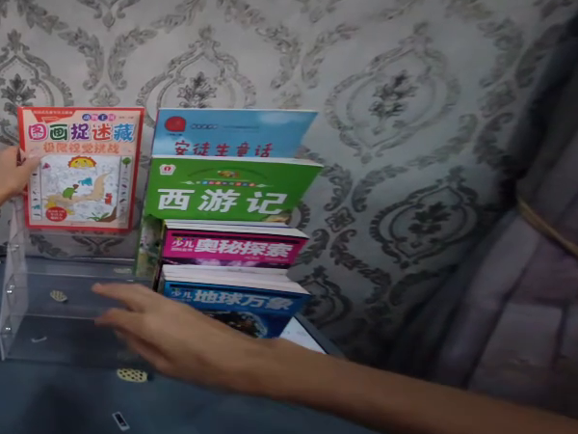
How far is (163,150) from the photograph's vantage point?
0.36m

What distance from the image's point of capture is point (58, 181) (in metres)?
0.35

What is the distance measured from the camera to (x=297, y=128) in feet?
1.37

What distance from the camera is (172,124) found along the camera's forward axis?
34.7 centimetres

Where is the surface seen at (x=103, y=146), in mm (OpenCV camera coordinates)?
(-205, -126, 362)

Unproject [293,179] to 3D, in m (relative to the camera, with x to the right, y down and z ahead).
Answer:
(0.008, -0.053, 0.404)

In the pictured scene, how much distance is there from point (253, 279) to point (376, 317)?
2.625ft

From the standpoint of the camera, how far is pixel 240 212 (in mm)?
415

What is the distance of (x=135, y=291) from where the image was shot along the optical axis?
0.917ft

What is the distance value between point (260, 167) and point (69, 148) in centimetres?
23.5

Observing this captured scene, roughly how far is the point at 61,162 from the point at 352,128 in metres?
0.60

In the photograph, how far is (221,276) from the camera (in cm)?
38.4

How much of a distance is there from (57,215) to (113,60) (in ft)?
1.33

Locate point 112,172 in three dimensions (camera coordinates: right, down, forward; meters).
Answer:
(-0.202, -0.081, 0.383)

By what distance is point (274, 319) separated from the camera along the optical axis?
0.43 meters

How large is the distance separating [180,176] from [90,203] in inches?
6.05

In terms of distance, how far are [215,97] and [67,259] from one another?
0.57m

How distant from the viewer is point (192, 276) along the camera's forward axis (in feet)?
1.19
